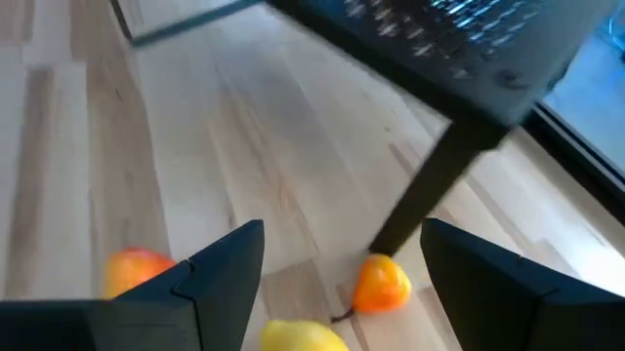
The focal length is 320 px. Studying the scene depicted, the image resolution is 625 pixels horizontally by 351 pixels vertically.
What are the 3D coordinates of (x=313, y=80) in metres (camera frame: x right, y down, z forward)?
(-0.005, -0.094, 0.309)

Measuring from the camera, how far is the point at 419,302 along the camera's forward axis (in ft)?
0.642

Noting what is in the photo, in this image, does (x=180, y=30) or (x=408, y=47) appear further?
(x=180, y=30)

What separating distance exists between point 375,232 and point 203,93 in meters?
0.193

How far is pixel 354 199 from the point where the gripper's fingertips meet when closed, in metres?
0.126

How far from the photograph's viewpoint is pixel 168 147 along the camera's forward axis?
0.244 m

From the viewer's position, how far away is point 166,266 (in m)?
0.178

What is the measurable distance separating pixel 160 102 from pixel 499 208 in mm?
289

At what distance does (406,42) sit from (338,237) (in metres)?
0.137

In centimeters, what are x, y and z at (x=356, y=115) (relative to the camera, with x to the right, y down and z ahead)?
(3.4, -5.5, 28.6)

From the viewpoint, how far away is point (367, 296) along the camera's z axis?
6.93 inches

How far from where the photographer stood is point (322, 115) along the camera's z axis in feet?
0.924

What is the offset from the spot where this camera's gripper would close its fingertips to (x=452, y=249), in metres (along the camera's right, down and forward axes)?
(0.026, 0.001, -0.023)

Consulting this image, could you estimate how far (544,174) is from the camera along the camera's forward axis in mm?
268

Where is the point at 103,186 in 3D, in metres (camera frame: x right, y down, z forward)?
(-0.151, 0.007, 0.219)

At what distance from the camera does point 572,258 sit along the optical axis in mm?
224

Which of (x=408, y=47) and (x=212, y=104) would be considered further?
(x=212, y=104)

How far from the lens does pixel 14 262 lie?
0.606 feet

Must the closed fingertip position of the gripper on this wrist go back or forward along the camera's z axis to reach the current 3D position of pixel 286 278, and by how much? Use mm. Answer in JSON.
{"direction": "forward", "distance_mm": 87}

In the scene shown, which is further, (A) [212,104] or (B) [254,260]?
(A) [212,104]

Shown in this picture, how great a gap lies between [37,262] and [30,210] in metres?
0.040

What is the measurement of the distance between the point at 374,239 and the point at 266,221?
0.241ft

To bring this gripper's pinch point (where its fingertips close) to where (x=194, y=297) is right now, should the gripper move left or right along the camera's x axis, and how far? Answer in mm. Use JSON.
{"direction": "left", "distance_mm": 33}

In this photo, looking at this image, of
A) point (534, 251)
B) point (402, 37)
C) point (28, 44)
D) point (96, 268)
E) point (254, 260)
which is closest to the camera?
point (254, 260)

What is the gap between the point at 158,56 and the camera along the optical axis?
30.6 centimetres

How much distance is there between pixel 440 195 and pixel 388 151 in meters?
0.135

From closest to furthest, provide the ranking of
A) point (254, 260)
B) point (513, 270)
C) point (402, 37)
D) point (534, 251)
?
point (513, 270), point (254, 260), point (402, 37), point (534, 251)
